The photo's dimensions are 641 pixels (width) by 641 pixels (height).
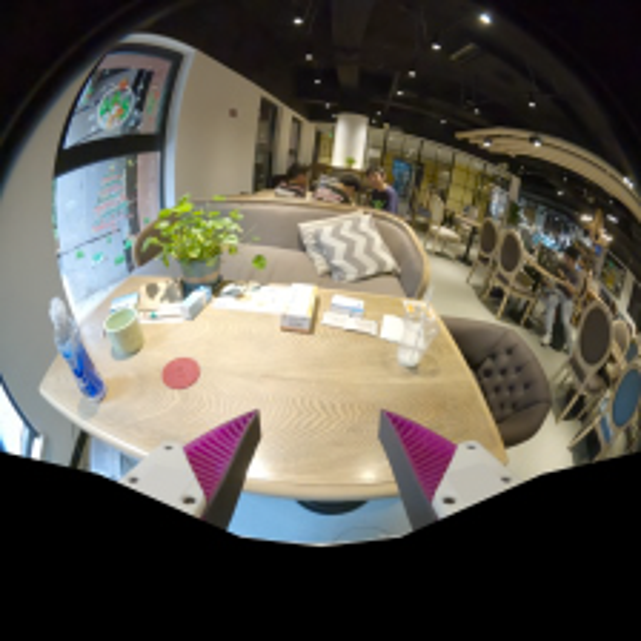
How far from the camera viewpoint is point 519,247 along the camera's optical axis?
5.709ft

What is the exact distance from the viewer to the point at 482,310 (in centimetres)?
225.0

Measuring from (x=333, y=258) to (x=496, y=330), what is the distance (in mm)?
849

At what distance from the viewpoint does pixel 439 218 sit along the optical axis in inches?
132.54

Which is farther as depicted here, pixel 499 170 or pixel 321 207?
pixel 499 170

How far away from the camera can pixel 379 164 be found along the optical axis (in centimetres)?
524.4

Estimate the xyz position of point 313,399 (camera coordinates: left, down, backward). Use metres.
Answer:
(0.016, 0.144, -0.435)

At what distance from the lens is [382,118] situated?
4240 mm

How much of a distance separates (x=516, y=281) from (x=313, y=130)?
5.54m

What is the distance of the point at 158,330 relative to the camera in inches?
20.82

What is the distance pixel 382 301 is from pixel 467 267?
11.557ft

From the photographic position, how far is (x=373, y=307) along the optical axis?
695 millimetres

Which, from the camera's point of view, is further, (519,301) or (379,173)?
(519,301)

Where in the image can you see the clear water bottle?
[75, 347]

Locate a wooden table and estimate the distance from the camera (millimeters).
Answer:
[287,387], 452 millimeters

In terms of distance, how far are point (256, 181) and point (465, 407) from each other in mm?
4281

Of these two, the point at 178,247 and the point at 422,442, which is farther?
the point at 178,247

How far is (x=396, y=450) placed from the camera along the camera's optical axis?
0.11m

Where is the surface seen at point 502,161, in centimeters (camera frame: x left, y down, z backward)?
(-471.4, -412.0, -410.4)
